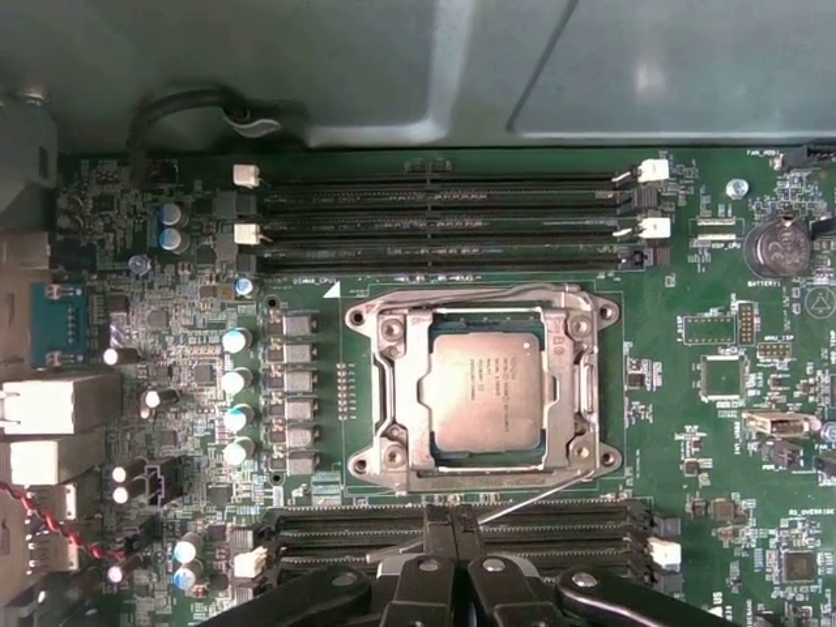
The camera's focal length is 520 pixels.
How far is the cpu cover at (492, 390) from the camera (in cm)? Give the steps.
Physical size ≈ 8.3 cm
Endpoints: (372, 392), (598, 390)
Apparent size = √((598 − 372)² + (392 − 390)²) = 226 px
Depth = focal length × physical size ÷ apparent size = 520 × 8.3 ÷ 226 = 19.1 cm
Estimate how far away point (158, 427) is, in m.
0.194
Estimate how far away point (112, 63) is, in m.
0.133
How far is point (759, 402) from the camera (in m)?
0.197
